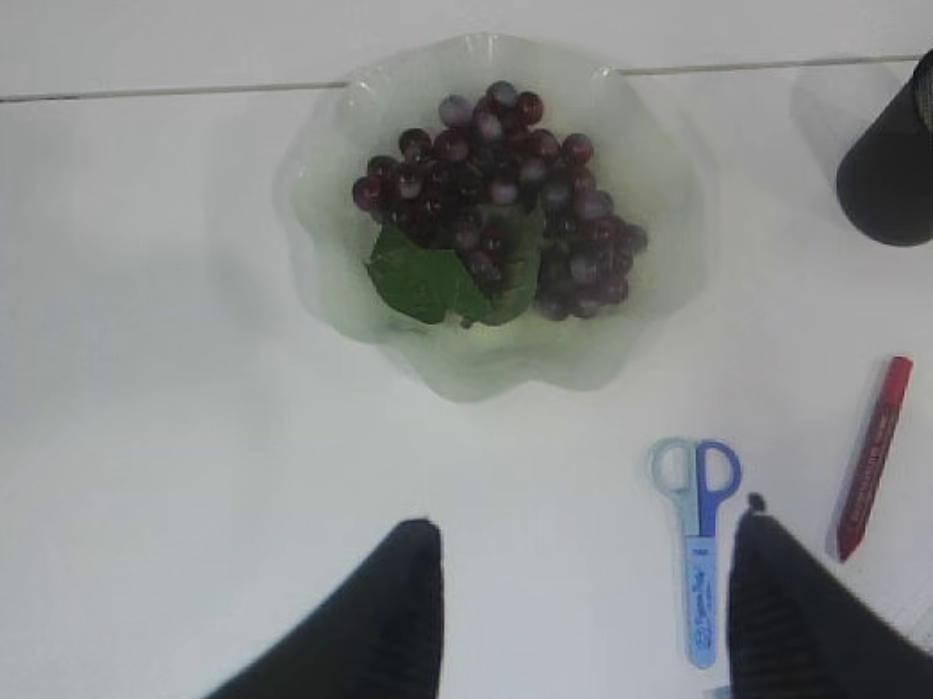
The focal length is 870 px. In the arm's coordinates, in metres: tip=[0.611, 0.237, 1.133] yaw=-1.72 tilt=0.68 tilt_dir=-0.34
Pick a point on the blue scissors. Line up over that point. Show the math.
Blue scissors: pixel (696, 501)
Going straight down, the gripper lands at: (476, 607)
Error right in the image ≈ 0.121 m
Error up in the image ≈ 0.059 m
Image right, in the arm's axes = (cos(yaw), sin(yaw)) = (cos(-1.72), sin(-1.72)) = (-0.149, -0.989)
Image up, in the arm's axes = (-sin(yaw), cos(yaw)) = (0.989, -0.149)
Move = error right · image right + error up · image up = 0.121 · (-0.149, -0.989) + 0.059 · (0.989, -0.149) = (0.040, -0.128) m
Goal = tip + move = (0.611, 0.237) + (0.040, -0.128) = (0.651, 0.109) m
Distance to move = √(0.040² + (-0.128)²) = 0.134 m
Already lined up (within 0.02 m)? 0.134 ≥ 0.02, so no
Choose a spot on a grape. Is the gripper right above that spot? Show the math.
Grape: pixel (454, 111)
Going straight down, the gripper lands at: (476, 607)
Error right in the image ≈ -0.025 m
Error up in the image ≈ 0.257 m
Image right, in the arm's axes = (cos(yaw), sin(yaw)) = (cos(-1.72), sin(-1.72)) = (-0.149, -0.989)
Image up, in the arm's axes = (-sin(yaw), cos(yaw)) = (0.989, -0.149)
Move = error right · image right + error up · image up = -0.025 · (-0.149, -0.989) + 0.257 · (0.989, -0.149) = (0.258, -0.014) m
Goal = tip + move = (0.611, 0.237) + (0.258, -0.014) = (0.869, 0.223) m
Distance to move = √(0.258² + (-0.014)²) = 0.258 m
Lined up (within 0.02 m)? 0.258 ≥ 0.02, so no
